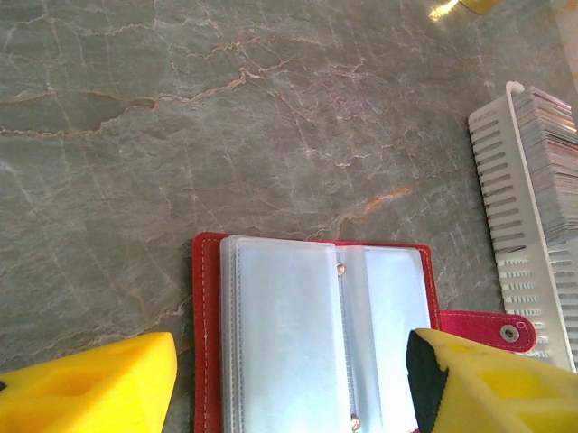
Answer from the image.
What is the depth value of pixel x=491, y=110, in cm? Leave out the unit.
29.9

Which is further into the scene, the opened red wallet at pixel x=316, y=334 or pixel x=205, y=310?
opened red wallet at pixel x=316, y=334

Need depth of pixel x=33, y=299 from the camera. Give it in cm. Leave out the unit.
11.2

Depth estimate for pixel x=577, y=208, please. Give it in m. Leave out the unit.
0.266

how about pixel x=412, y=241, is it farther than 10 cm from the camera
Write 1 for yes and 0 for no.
1

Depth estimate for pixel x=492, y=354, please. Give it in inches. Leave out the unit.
2.9

